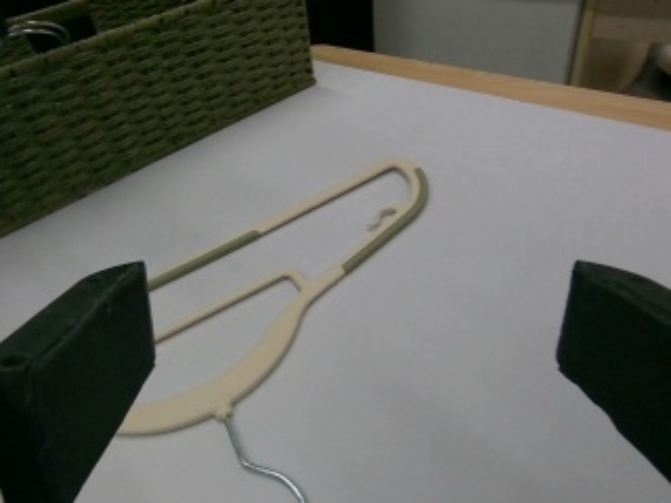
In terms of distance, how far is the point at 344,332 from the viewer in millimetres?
250

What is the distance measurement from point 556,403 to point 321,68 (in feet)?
1.61

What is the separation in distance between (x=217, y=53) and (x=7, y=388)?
17.40 inches

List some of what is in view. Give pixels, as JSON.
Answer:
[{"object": "hanger", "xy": [290, 304]}]

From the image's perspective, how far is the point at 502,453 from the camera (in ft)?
0.62

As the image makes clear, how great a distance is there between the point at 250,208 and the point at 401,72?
31.9cm

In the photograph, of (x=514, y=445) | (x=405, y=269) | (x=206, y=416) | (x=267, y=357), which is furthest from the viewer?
(x=405, y=269)

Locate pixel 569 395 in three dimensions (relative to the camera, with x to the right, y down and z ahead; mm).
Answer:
(103, 63, 206)

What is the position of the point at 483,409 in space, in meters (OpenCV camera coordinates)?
(0.066, 0.070, 0.206)

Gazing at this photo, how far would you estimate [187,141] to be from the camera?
451mm

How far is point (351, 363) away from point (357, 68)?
0.46 metres

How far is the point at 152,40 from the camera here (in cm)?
39.1

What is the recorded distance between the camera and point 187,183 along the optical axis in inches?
15.69

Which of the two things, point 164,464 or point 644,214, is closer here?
point 164,464

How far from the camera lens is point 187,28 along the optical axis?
16.07 inches

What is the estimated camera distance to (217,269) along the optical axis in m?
0.30

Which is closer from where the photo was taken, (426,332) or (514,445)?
(514,445)

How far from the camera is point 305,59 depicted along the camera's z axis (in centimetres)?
50.9
